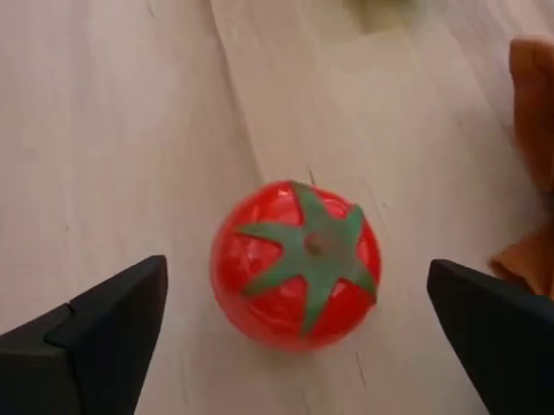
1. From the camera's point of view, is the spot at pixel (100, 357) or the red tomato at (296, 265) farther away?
The more distant is the red tomato at (296, 265).
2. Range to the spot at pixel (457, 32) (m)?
The depth is 0.195 m.
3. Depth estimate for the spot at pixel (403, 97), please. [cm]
I'd estimate 18.1 cm.
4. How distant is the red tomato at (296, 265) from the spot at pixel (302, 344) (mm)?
Roughly 23 mm in a straight line.
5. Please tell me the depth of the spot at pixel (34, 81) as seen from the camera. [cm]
About 18.1 cm from the camera.
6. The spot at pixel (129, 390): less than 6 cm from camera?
no
